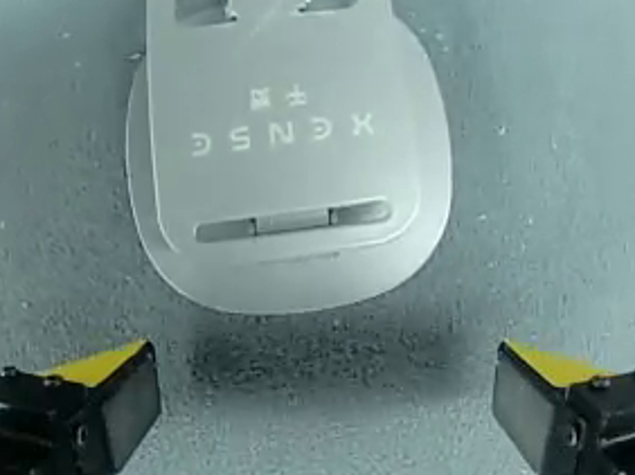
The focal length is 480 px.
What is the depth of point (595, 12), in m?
0.131
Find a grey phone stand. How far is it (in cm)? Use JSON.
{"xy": [284, 160], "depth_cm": 10.4}
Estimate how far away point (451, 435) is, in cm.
12.0
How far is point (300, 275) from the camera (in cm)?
12.1
